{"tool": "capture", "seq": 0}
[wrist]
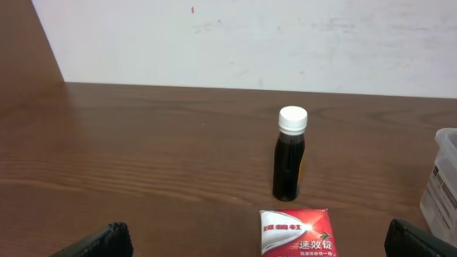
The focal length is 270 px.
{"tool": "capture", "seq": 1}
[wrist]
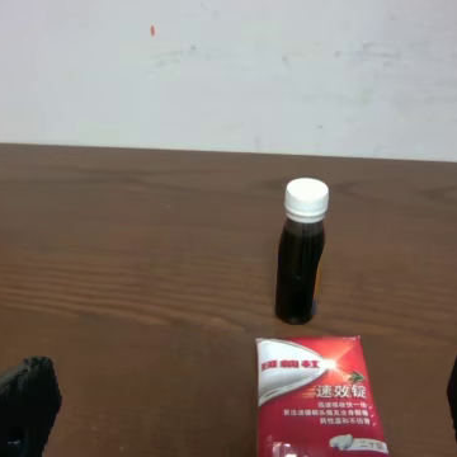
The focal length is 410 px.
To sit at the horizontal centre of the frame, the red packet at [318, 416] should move left.
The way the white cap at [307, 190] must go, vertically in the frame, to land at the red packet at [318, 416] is down.
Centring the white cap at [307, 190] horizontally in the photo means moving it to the left.
